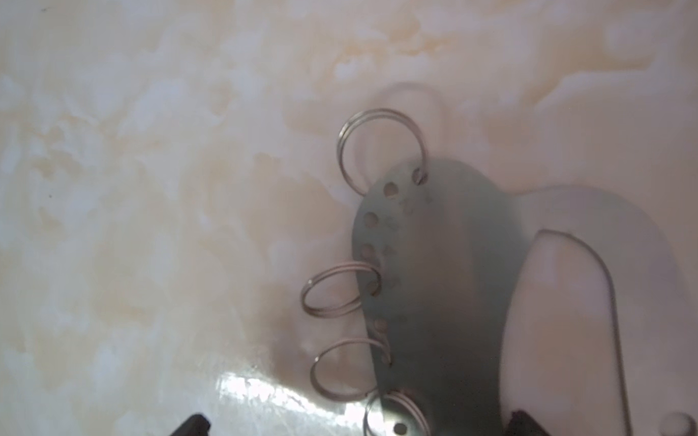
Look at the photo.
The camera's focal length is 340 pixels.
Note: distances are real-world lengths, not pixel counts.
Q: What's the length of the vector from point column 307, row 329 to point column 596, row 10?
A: 111 mm
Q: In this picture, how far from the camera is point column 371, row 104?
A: 99 mm
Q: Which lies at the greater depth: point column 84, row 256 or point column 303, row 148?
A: Point column 84, row 256
